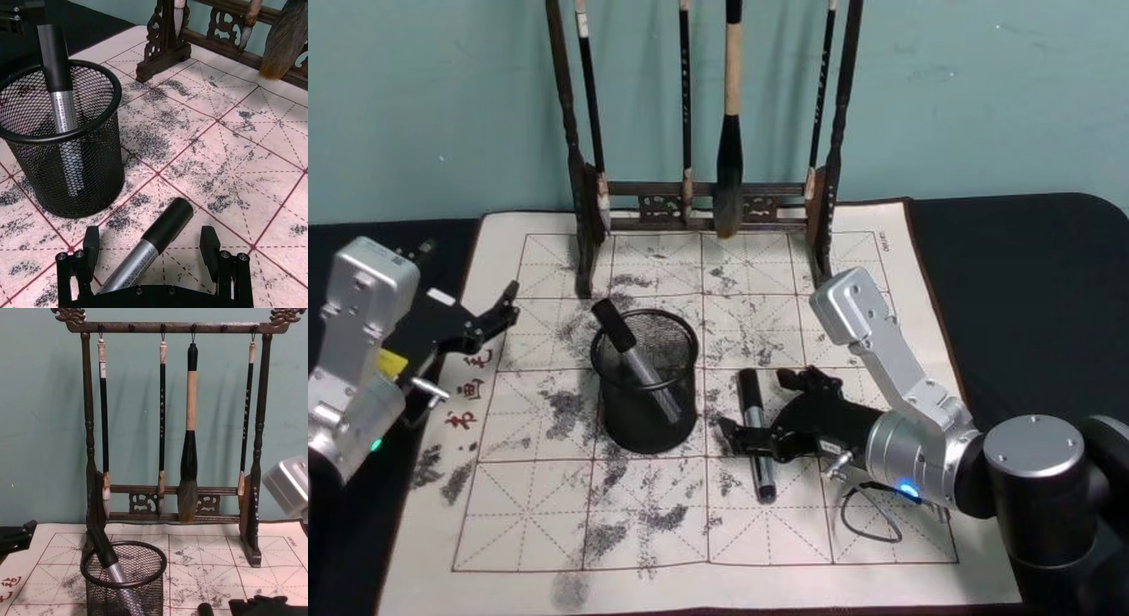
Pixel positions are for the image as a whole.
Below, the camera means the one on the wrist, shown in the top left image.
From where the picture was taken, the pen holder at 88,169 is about 17.5 centimetres away.
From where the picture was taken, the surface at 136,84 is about 33.9 centimetres away.
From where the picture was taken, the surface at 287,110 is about 31.0 centimetres away.
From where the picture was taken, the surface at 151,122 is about 29.0 centimetres away.
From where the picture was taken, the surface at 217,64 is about 37.8 centimetres away.
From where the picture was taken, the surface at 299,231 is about 21.0 centimetres away.
